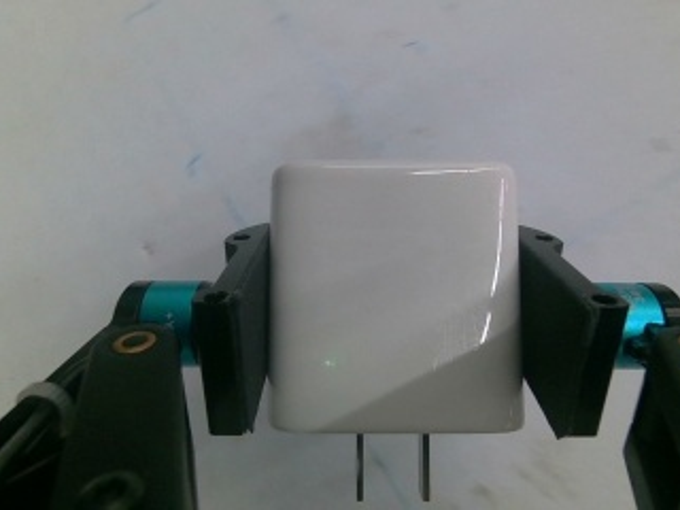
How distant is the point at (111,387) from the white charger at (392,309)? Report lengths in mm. 48 mm.
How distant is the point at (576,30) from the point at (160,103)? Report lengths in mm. 162 mm.
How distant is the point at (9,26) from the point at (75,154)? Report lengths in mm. 63 mm.
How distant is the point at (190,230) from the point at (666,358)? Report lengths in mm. 143 mm.
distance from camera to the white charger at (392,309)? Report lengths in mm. 87 mm.
